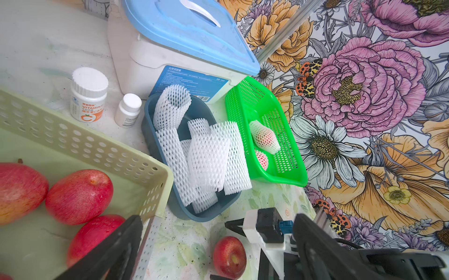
axial distance tip to the beige basket at pixel x=97, y=145 - 120 mm
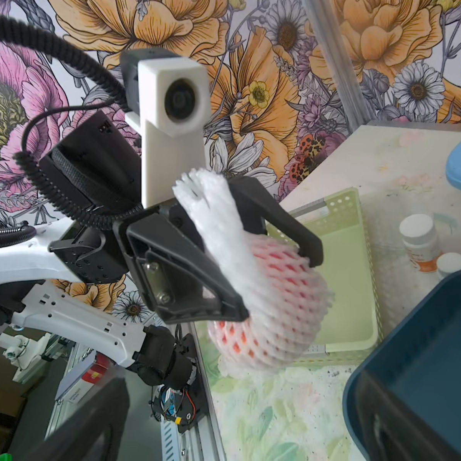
axial distance tip to the netted apple at pixel x=279, y=312 - 33 mm
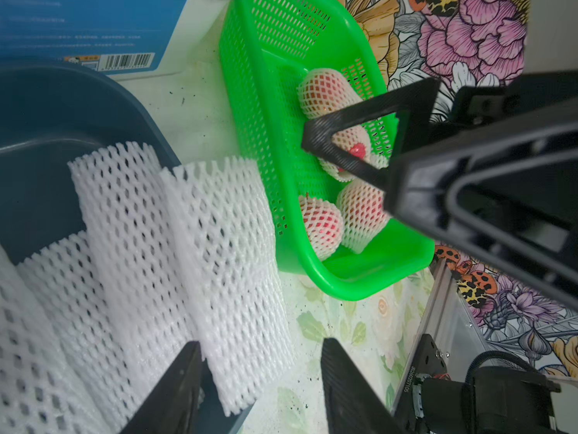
axial distance tip to the blue tub at pixel x=0, y=115 - 110 mm
